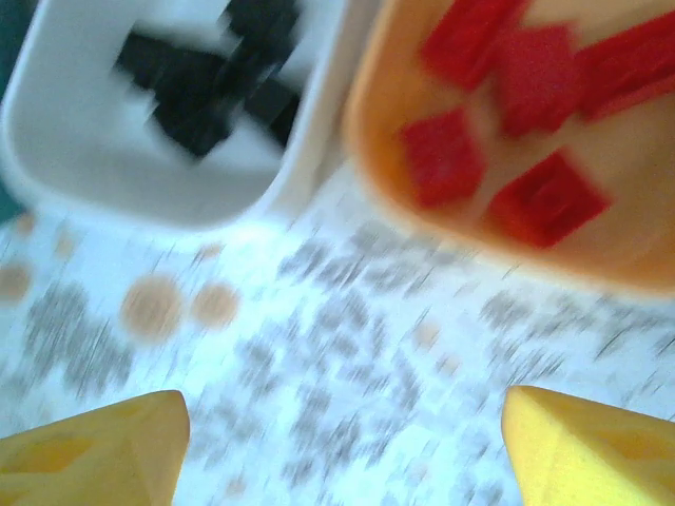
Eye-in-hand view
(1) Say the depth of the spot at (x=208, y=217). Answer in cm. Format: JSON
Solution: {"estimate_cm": 24.4}
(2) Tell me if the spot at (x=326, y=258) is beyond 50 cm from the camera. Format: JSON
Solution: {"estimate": false}
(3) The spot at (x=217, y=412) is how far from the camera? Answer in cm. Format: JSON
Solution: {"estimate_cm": 22.8}
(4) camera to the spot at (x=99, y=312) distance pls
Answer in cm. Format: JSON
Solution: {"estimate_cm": 25.2}
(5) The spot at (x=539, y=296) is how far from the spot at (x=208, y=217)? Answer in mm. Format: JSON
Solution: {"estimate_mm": 187}
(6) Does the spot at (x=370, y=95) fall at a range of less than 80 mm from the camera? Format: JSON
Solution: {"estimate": false}
